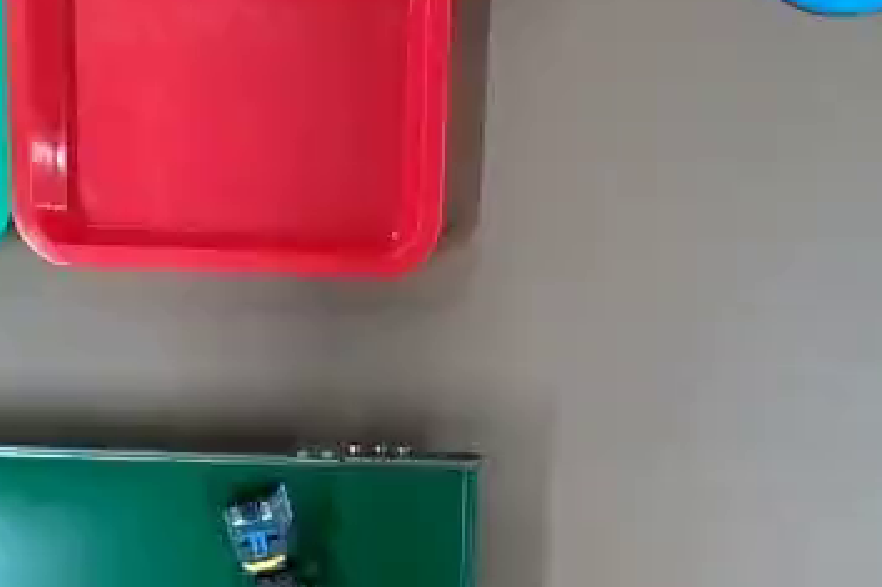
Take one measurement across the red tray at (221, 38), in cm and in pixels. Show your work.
Real size ~ 25.9 cm
Edges: (11, 38), (448, 38)
Size in pixels = 448 - 11 = 437 px
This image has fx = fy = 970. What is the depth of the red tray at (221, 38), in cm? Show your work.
Depth = focal length * real size / size in pixels = 970 * 25.9 / 437 = 57.5 cm
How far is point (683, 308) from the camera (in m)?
0.616
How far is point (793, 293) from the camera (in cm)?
61.2
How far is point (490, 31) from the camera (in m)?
0.591
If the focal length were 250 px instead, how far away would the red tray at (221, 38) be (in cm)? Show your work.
Depth = focal length * real size / size in pixels = 250 * 25.9 / 437 = 14.8 cm
